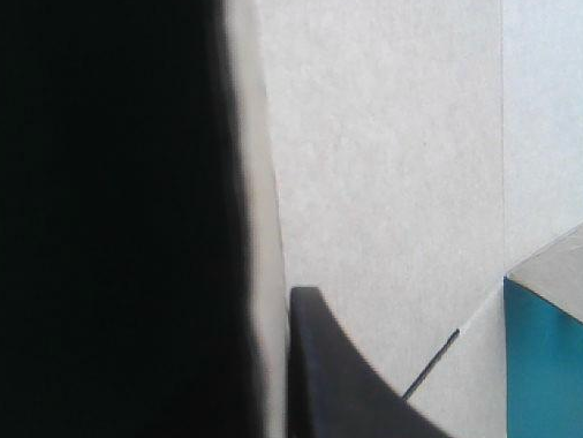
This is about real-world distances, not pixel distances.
I'd like to know the distance between pixel (x=393, y=272) and pixel (x=456, y=111). Roughly is fine. Say it as you would aloud.
Answer:
eight centimetres
How far does the camera sit from pixel (x=393, y=272)? Roughly is fine. Say it as you would aloud.
Answer:
twenty-two centimetres
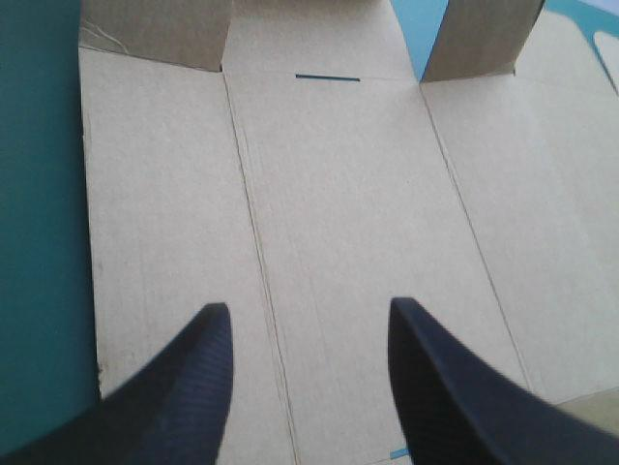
I'd like to know the distance between pixel (x=73, y=400) and pixel (x=431, y=40). Roughly is fine. Say it as you would aloud.
Answer:
forty-one centimetres
How far does the camera sit from pixel (x=456, y=45)? Roughly is fine. Say it as you would aloud.
Answer:
forty-two centimetres
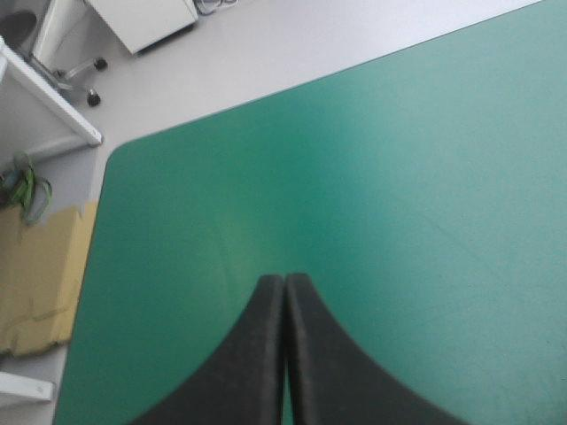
I'd like to know the distance between pixel (x=377, y=366) and pixel (x=398, y=378). Roughly is fine. Say it as you would aloud.
Answer:
thirty-one centimetres
How far does the camera sit from pixel (x=398, y=378)? Roughly is fine. Say it as you would aloud.
Answer:
thirty-five centimetres
